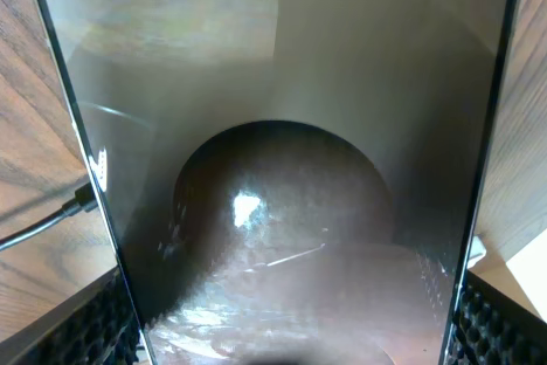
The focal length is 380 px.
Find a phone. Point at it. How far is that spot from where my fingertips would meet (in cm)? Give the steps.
Where the fingertips would meet: at (297, 289), depth ≈ 9.5 cm
Phone: at (282, 70), depth ≈ 7.1 cm
Forward = object depth - fingertip depth = 7.1 - 9.5 = -2.4 cm
Right of the fingertips ≈ -0.3 cm
Down from the fingertips ≈ -4.9 cm
Straight-line distance = √(forward² + right² + down²) = √((-2.4)² + (-0.3)² + (-4.9)²) = 5.5 cm
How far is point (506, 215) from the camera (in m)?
0.530
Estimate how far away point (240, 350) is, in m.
0.093
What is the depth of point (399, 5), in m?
0.066
